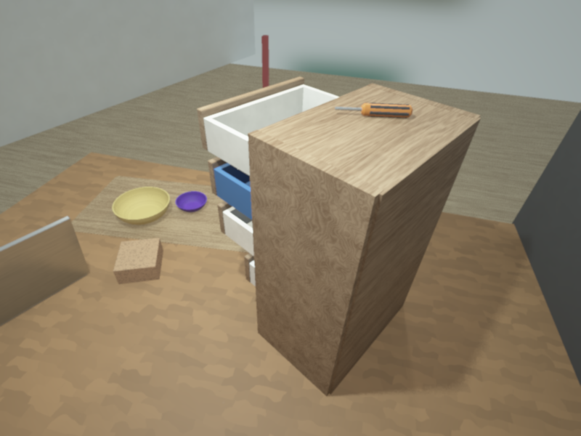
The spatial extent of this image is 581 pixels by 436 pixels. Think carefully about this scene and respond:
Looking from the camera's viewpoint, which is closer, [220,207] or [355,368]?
[220,207]

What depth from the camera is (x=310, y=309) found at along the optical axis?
0.50 metres

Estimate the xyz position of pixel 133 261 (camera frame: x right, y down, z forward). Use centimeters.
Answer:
(-36.3, 10.0, 77.5)

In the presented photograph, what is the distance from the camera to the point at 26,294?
684 millimetres

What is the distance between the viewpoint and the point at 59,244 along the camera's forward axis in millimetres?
662

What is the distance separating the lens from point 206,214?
98.6 cm

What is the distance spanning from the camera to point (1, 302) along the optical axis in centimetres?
64.6

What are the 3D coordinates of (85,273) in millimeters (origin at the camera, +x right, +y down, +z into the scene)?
(-481, 130, 788)

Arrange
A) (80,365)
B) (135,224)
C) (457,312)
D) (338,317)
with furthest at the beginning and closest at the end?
(135,224) → (457,312) → (80,365) → (338,317)

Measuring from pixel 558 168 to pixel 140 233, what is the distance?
3.563 ft

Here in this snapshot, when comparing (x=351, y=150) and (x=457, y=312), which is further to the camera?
(x=457, y=312)

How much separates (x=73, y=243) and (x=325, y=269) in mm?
555

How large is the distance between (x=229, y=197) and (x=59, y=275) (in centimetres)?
45.3

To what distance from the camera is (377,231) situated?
363 mm

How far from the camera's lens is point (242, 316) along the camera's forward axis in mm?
726

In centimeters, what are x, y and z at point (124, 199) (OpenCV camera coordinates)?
(-48.0, -5.4, 97.2)

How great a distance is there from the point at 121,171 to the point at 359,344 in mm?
966

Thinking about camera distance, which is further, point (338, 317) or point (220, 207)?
point (220, 207)

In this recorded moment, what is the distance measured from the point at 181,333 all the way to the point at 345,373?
337 mm

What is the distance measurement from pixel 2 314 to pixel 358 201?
75.3 cm

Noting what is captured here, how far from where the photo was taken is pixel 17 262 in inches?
24.03

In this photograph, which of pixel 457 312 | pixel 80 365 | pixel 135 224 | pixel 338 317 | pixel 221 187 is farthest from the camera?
pixel 135 224

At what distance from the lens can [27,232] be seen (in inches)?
35.52
